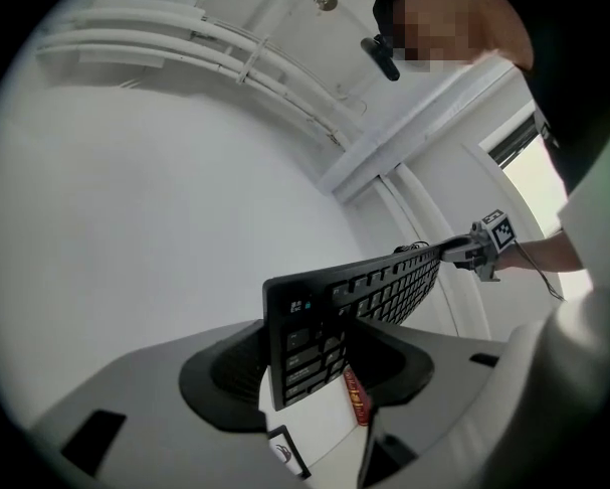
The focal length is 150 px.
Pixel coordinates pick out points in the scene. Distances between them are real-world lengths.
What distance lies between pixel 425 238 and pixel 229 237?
3.409ft

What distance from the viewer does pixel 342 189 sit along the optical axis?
1.136 meters

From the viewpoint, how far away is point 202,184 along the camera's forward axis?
0.476m

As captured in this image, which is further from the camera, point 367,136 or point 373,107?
point 373,107

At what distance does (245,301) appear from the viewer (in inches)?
15.55

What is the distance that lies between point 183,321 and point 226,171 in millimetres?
589

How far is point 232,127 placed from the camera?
2.583ft

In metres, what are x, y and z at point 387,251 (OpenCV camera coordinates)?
(0.650, 0.053, 1.112)

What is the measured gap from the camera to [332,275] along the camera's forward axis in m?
0.096

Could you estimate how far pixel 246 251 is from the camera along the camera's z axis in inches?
18.64

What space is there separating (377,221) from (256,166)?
100.6 centimetres

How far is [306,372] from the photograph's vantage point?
0.104m

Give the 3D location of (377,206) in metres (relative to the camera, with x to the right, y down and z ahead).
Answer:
(0.615, -0.319, 1.196)

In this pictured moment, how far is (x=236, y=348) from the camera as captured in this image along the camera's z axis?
6.3 centimetres

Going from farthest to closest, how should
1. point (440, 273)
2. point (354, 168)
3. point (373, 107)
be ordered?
point (373, 107), point (354, 168), point (440, 273)

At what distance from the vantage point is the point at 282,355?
0.089 meters

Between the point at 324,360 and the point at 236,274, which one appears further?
the point at 236,274

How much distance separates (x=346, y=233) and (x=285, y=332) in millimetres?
934

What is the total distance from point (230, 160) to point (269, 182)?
222mm

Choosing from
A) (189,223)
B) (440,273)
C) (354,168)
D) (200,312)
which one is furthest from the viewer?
(354,168)

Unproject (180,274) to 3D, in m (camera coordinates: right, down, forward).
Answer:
(-0.315, 0.077, 0.317)

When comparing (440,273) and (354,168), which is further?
(354,168)

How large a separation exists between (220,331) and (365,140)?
1.060 meters
